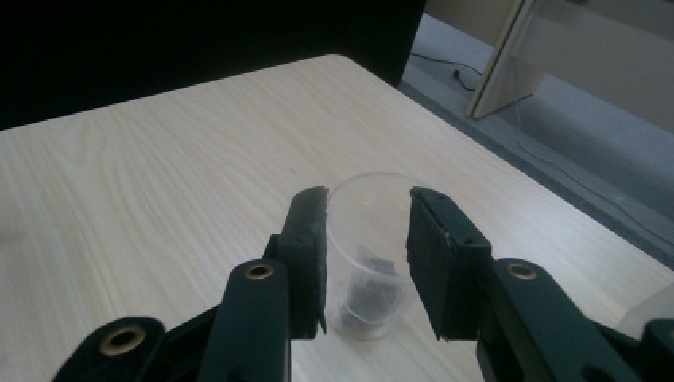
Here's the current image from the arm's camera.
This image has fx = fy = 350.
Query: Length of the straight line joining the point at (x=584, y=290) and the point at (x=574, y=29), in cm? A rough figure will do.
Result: 126
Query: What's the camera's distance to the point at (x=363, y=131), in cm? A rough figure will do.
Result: 38
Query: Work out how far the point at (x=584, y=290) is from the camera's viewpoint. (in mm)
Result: 273
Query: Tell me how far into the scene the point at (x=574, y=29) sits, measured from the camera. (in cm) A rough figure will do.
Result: 117
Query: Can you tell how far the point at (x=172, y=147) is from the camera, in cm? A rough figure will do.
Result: 33
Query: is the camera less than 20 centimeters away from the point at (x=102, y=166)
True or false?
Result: False
